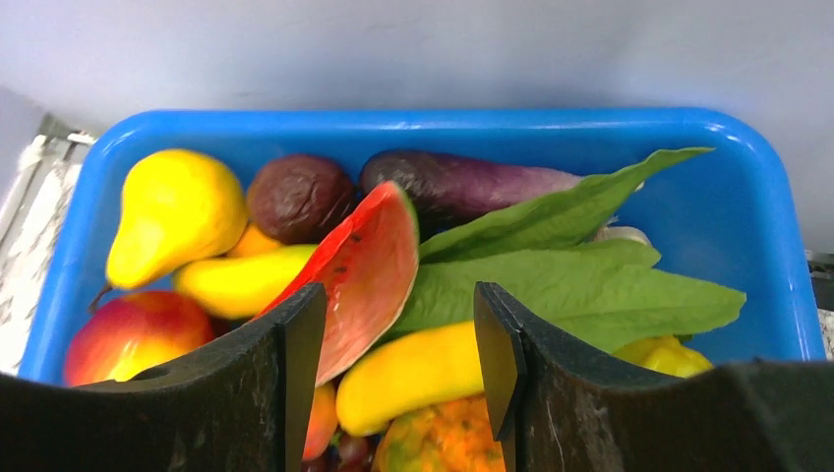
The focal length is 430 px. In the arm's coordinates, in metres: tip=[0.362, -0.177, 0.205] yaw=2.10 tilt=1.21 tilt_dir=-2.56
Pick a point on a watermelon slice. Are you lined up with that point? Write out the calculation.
Watermelon slice: pixel (363, 261)
Going straight down, the gripper lands at: (425, 321)
Offset right in the picture ≈ -0.021 m
Offset up in the picture ≈ 0.020 m
Picture right, in the arm's axes = (cos(yaw), sin(yaw)) = (cos(2.10), sin(2.10)) = (-0.505, 0.863)
Picture up, in the arm's axes = (-sin(yaw), cos(yaw)) = (-0.863, -0.505)
Move = offset right × picture right + offset up × picture up = -0.021 × (-0.505, 0.863) + 0.020 × (-0.863, -0.505) = (-0.007, -0.028) m
Target = tip + move = (0.362, -0.177) + (-0.007, -0.028) = (0.355, -0.205) m
Distance to move = √((-0.007)² + (-0.028)²) = 0.029 m
Lined up (within 0.02 m)? 0.029 ≥ 0.02, so no
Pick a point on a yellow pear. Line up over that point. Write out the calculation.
Yellow pear: pixel (183, 199)
Going straight down, the gripper lands at: (425, 321)
Offset right in the picture ≈ -0.136 m
Offset up in the picture ≈ 0.069 m
Picture right, in the arm's axes = (cos(yaw), sin(yaw)) = (cos(2.10), sin(2.10)) = (-0.505, 0.863)
Picture up, in the arm's axes = (-sin(yaw), cos(yaw)) = (-0.863, -0.505)
Move = offset right × picture right + offset up × picture up = -0.136 × (-0.505, 0.863) + 0.069 × (-0.863, -0.505) = (0.009, -0.152) m
Target = tip + move = (0.362, -0.177) + (0.009, -0.152) = (0.371, -0.329) m
Distance to move = √(0.009² + (-0.152)²) = 0.152 m
Lined up to begin with (within 0.02 m)? 0.152 ≥ 0.02, so no
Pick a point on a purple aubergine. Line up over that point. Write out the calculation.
Purple aubergine: pixel (458, 187)
Going straight down, the gripper lands at: (425, 321)
Offset right in the picture ≈ 0.020 m
Offset up in the picture ≈ 0.070 m
Picture right, in the arm's axes = (cos(yaw), sin(yaw)) = (cos(2.10), sin(2.10)) = (-0.505, 0.863)
Picture up, in the arm's axes = (-sin(yaw), cos(yaw)) = (-0.863, -0.505)
Move = offset right × picture right + offset up × picture up = 0.020 × (-0.505, 0.863) + 0.070 × (-0.863, -0.505) = (-0.071, -0.018) m
Target = tip + move = (0.362, -0.177) + (-0.071, -0.018) = (0.291, -0.195) m
Distance to move = √((-0.071)² + (-0.018)²) = 0.073 m
Lined up to begin with (within 0.02 m)? 0.073 ≥ 0.02, so no
